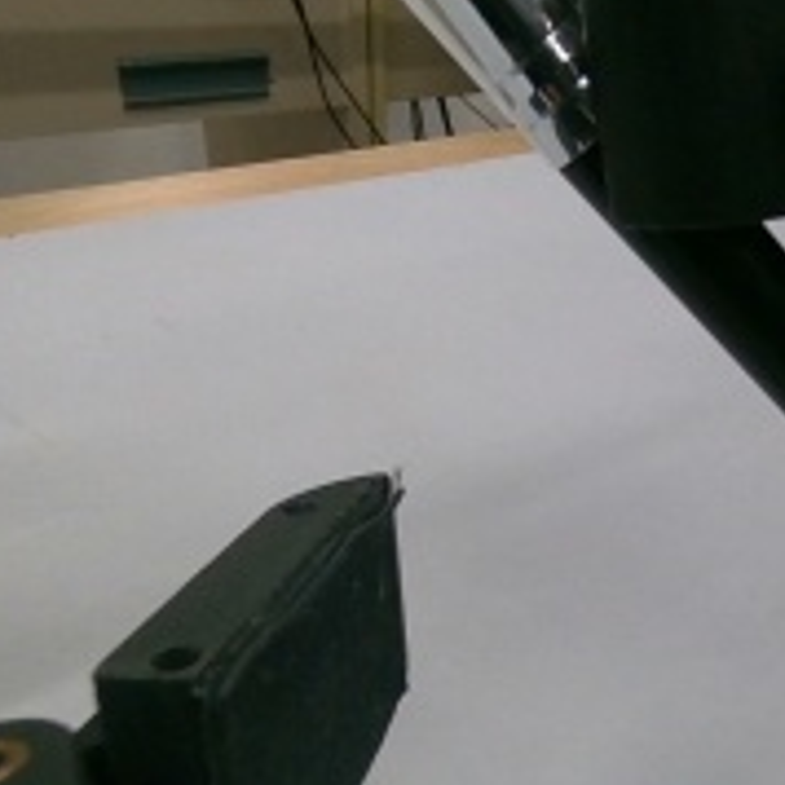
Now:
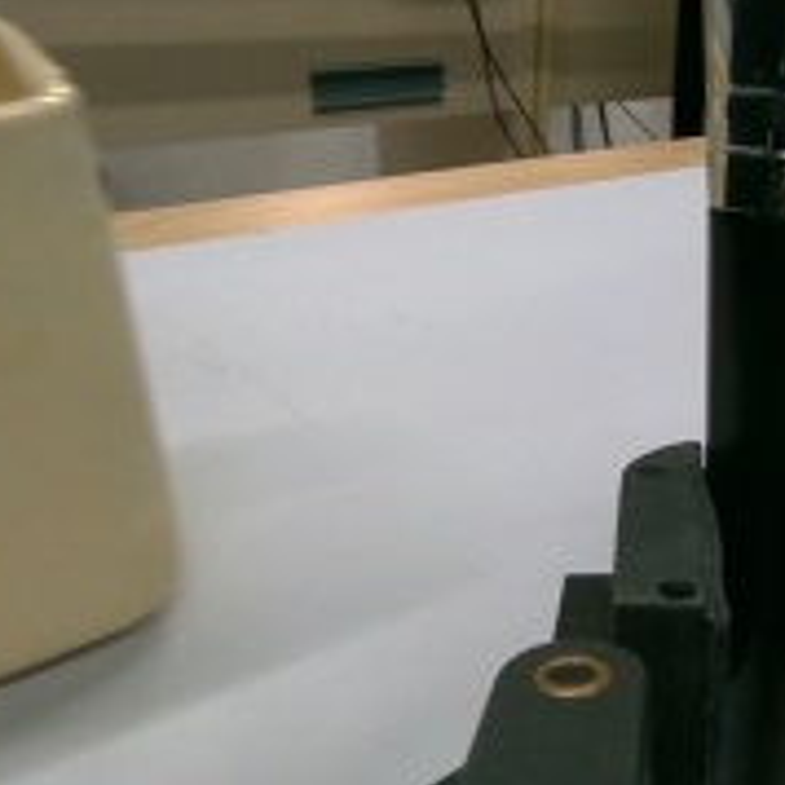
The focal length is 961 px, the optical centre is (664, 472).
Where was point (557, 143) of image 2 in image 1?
[395, 136]
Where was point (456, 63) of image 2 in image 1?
[281, 57]
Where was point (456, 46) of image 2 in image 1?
[280, 38]
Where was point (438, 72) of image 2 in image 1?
[263, 66]
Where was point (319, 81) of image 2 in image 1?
[129, 76]
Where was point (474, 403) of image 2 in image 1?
[240, 412]
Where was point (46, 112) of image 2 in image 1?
out of view
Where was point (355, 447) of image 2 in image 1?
[97, 466]
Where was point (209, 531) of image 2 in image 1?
out of view
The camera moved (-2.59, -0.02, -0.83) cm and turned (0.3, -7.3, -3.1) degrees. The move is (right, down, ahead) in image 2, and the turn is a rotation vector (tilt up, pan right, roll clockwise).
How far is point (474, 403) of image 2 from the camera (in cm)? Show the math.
Same point in image 1: (240, 412)
Lens distortion: small
With the camera's turn undone = (240, 412) rotated by (-0.3, 7.3, 3.1) degrees = (383, 401)
Disparity in x = 383 - 474 = -91 px
Pixels from centre = 383 - 664 = -281 px
Depth = (focal length * move right - pixels from centre * move ahead) / disparity = (961 * (-2.59) - (-281) * (-0.83)) / (-91) = (-2488.99 - 233.23) / (-91) = -2722.22 / (-91) = 29.9 cm
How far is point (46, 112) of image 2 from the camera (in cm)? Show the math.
Same point in image 1: out of view, so can't triangulate
Estimated depth ≈ 14.4 cm
